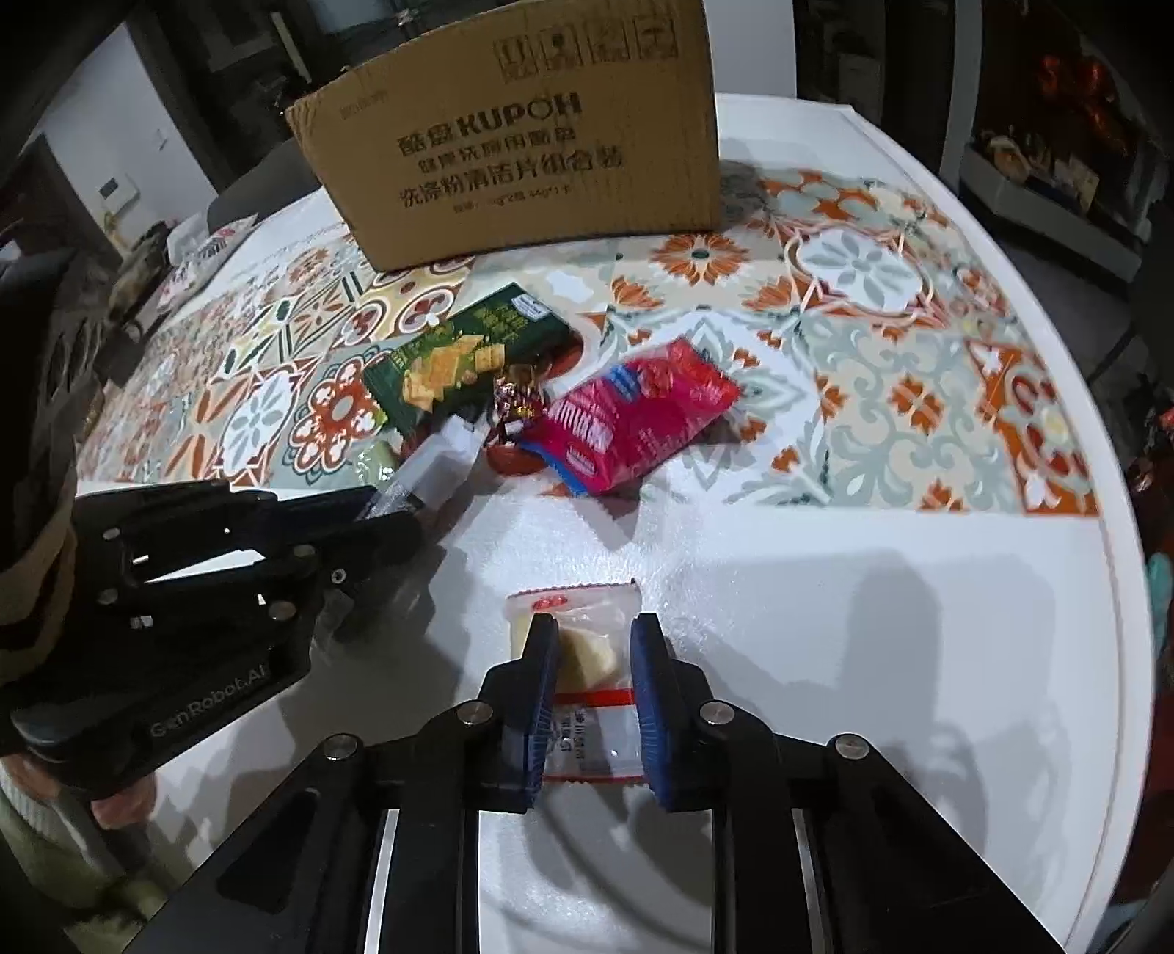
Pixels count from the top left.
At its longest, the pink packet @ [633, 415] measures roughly 6.2cm.
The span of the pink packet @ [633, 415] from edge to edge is 3.7cm.
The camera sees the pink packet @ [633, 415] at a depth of 14.2cm.
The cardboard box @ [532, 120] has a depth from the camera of 16.2cm.
